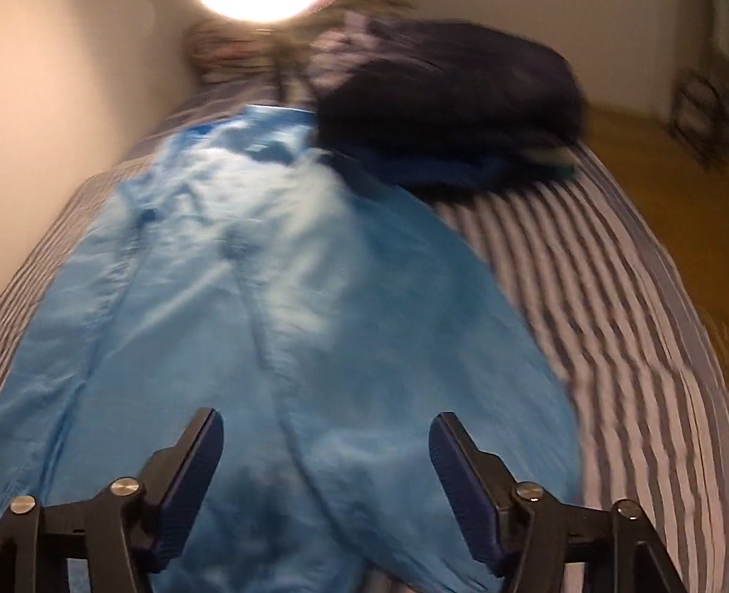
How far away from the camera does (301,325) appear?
29.6 centimetres

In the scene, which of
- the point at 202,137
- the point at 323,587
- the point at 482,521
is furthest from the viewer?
the point at 202,137

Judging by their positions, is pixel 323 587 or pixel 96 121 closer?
pixel 323 587

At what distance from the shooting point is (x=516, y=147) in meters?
0.324

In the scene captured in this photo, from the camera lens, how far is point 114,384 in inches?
11.18

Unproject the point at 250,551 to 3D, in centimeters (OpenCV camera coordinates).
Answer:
(-6.7, 16.0, 18.8)

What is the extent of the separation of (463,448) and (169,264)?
39.4 centimetres

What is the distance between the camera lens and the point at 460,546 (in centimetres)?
17.6

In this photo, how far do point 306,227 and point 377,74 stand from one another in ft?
0.564

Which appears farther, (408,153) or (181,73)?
(181,73)

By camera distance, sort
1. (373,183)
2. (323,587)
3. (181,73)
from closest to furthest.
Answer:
1. (323,587)
2. (373,183)
3. (181,73)

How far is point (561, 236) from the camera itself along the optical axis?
0.347 metres

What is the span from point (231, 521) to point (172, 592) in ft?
0.225

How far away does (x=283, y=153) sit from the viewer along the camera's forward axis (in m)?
0.481

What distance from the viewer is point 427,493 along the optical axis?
19.6 centimetres

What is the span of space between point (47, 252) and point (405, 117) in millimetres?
599

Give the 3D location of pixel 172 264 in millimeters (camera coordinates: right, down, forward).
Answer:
(-217, -38, 386)

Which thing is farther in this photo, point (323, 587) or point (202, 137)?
point (202, 137)

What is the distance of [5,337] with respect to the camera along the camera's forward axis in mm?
344

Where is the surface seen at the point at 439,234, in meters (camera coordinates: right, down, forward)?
(0.069, -0.056, 0.336)

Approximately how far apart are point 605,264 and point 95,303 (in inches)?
22.13

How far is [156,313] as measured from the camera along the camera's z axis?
0.336 metres
